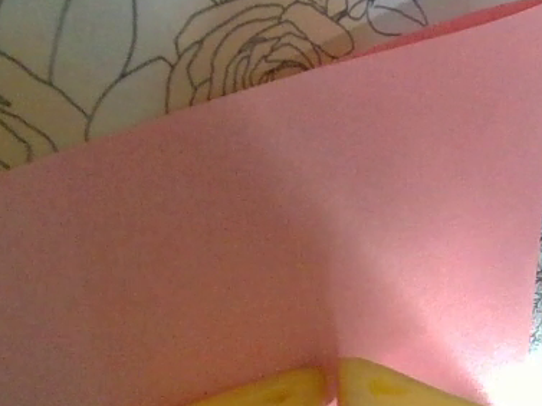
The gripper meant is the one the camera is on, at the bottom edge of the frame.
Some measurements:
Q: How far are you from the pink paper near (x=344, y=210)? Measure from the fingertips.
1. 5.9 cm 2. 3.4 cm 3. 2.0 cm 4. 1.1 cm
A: 2. 3.4 cm
